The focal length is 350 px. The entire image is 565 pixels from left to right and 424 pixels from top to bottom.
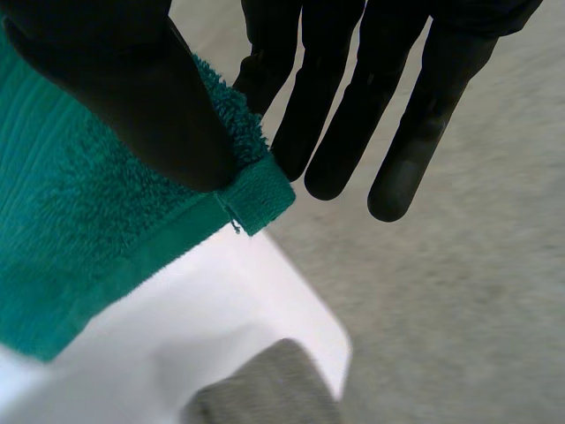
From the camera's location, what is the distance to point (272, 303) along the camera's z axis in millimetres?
577

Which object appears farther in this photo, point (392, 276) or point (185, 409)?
point (392, 276)

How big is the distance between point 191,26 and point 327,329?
64.6 centimetres

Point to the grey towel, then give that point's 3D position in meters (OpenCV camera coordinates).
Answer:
(266, 389), at (-0.014, 0.190, 0.365)

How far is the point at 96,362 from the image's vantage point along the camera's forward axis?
315 millimetres

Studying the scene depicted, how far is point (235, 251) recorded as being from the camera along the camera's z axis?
602mm

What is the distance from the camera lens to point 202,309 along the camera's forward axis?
45.1cm

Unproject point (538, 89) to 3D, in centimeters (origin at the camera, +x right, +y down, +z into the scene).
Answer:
(36.6, -16.9, 48.7)

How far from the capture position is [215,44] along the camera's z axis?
0.667m

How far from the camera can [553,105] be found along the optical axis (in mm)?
483

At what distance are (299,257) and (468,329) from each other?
0.327m

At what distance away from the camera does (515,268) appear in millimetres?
541

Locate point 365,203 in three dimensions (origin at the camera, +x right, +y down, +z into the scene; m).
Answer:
(0.160, -0.010, 0.644)

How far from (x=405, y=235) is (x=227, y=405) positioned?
430 mm

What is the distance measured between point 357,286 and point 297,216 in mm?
179

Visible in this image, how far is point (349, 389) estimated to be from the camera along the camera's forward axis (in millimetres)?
727

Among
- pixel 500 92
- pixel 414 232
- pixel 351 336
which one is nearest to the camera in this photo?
pixel 500 92

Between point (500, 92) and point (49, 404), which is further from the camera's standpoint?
point (500, 92)
